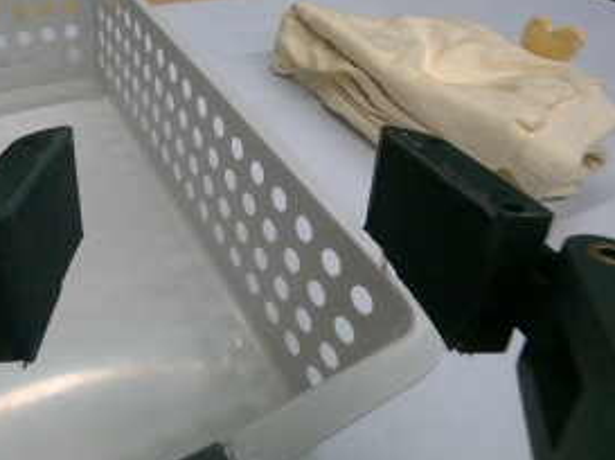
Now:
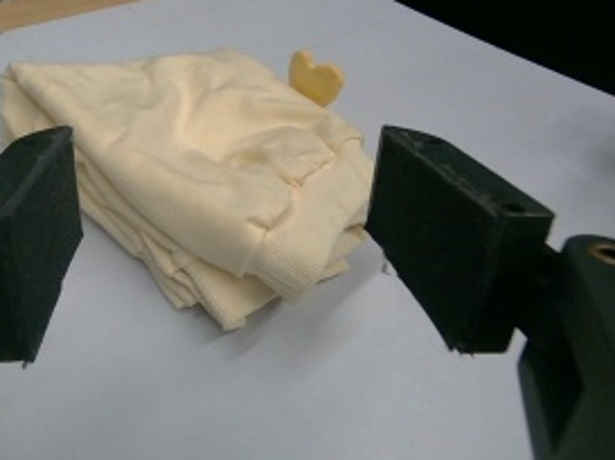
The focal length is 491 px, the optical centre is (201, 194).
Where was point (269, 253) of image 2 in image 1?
[528, 148]
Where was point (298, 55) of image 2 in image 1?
[536, 20]
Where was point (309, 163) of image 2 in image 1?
[557, 96]
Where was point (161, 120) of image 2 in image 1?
[418, 56]
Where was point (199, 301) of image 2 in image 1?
hidden
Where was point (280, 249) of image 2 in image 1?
[539, 147]
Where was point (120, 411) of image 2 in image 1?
hidden
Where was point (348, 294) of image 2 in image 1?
[575, 213]
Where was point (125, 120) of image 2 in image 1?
[395, 49]
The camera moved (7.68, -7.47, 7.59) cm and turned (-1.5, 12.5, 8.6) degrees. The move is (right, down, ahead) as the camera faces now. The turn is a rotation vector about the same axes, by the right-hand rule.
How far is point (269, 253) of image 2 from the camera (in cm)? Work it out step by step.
Match in image 1: (528, 148)
Lens distortion: small
With the camera's turn undone = (528, 148) rotated by (1.5, -12.5, -8.6) degrees = (382, 105)
Parallax in y = 105 − 253 = -148 px
Pixels from centre = 105 − 194 = -89 px
Depth = (focal length × move down − pixels from centre × move ahead) / parallax = (491 × (-7.47) − (-89) × 7.59) / (-148) = (-3667.77 − (-675.51)) / (-148) = -2992.26 / (-148) = 20.2 cm
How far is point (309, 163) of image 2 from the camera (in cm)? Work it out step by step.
Match in image 1: (557, 96)
Lens distortion: small
With the camera's turn undone = (557, 96) rotated by (1.5, -12.5, -8.6) degrees = (399, 56)
Parallax in y = 56 − 163 = -107 px
Pixels from centre = 56 − 194 = -138 px
Depth = (focal length × move down − pixels from centre × move ahead) / parallax = (491 × (-7.47) − (-138) × 7.59) / (-107) = (-3667.77 − (-1047.42)) / (-107) = -2620.35 / (-107) = 24.5 cm
